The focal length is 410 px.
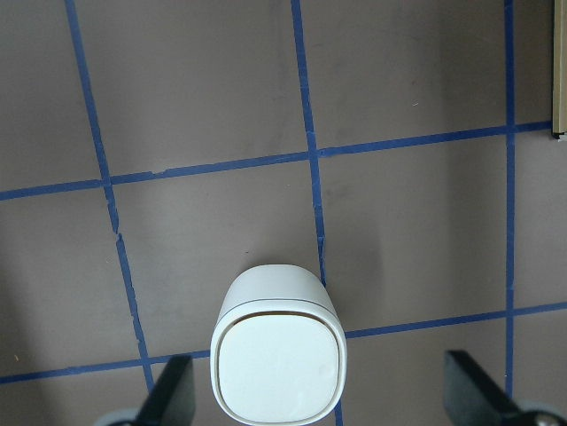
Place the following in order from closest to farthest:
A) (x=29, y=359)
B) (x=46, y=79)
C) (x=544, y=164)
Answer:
(x=46, y=79) → (x=544, y=164) → (x=29, y=359)

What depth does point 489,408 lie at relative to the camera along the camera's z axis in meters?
0.11

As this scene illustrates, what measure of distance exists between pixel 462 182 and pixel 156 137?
36.3cm

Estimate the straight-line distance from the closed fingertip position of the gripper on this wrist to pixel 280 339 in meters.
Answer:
0.23

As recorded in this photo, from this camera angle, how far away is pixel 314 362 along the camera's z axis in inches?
15.18

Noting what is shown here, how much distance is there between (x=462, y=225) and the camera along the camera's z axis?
1.649ft

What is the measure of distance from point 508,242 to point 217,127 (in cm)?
38.3

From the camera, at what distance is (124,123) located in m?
0.46

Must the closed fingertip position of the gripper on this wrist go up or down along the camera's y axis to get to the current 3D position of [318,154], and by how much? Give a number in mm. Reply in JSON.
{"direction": "up", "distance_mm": 124}

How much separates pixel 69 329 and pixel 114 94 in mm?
298

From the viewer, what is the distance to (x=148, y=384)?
53.7cm

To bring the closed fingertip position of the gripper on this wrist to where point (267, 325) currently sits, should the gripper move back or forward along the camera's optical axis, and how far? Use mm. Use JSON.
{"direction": "forward", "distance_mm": 217}

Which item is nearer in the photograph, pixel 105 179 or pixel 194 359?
pixel 105 179

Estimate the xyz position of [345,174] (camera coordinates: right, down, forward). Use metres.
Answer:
(0.066, -0.042, 0.482)

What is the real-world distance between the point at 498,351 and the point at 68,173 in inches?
23.03

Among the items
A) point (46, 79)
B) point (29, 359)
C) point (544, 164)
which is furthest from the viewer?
point (29, 359)

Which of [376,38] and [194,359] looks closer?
[376,38]

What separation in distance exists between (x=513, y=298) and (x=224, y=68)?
0.46m

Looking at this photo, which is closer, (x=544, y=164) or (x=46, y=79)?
(x=46, y=79)

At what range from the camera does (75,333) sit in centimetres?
51.7

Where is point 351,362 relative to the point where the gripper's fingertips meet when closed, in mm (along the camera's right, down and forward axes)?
(71, 140, 380)

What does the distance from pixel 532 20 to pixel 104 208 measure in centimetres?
52.9

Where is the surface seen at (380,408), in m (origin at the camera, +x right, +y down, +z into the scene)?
(0.125, 0.270, 0.557)

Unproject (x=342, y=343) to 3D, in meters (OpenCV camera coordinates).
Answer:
(0.051, 0.126, 0.388)

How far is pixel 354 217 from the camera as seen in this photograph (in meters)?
0.49

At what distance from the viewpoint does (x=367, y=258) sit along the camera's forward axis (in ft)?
1.67

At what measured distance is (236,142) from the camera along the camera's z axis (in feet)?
1.54
